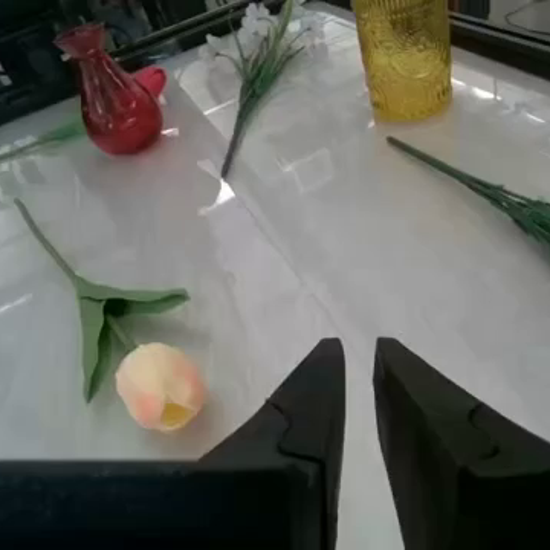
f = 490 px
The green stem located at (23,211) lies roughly 16.3 inches from the fingertips.
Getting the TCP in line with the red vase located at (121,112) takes 7.1 inches to the left and 1.6 inches up.
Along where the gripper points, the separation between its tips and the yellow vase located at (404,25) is 10.5 inches.
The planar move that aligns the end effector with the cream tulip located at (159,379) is 3.0 inches to the left and 2.3 inches down.
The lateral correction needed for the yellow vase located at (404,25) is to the right.
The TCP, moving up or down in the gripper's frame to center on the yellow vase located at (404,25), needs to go 3.8 inches up.
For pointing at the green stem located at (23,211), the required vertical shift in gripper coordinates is down.
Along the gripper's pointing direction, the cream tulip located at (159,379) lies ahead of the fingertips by 3.2 inches.
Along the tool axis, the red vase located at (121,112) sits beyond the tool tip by 14.1 inches.
